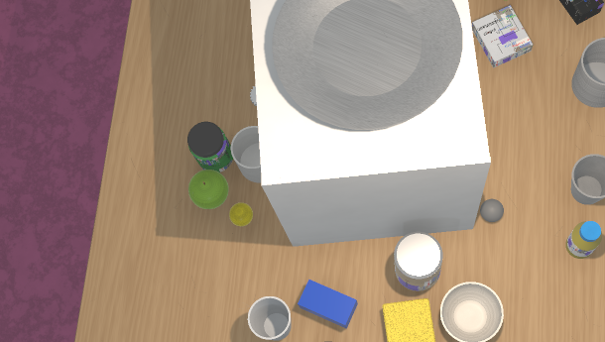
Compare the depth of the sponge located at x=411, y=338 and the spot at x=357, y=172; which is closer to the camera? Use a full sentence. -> Of the sponge located at x=411, y=338 and the spot at x=357, y=172, the shallower in depth is the spot at x=357, y=172.
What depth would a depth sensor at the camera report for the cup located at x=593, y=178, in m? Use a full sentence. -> The camera is separated from the cup located at x=593, y=178 by 1.55 metres.
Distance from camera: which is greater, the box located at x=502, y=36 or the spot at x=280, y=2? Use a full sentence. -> Of the box located at x=502, y=36 and the spot at x=280, y=2, the one farther from the camera is the box located at x=502, y=36.
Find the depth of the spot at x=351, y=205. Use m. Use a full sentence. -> From the lens, the spot at x=351, y=205 is about 1.36 metres away.
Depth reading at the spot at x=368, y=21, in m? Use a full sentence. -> Along the camera's viewing axis, the spot at x=368, y=21 is 1.29 metres out.
